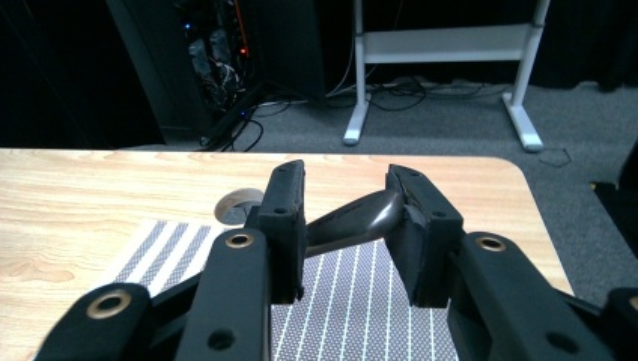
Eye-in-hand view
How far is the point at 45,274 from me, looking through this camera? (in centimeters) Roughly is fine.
Roughly 27 cm from the viewpoint.
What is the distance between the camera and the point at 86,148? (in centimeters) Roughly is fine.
Roughly 135 cm.
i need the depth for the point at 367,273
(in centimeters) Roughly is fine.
23 cm from the camera.
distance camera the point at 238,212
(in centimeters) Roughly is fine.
Estimated at 30 cm.
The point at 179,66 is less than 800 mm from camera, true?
no
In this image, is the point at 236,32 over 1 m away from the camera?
yes
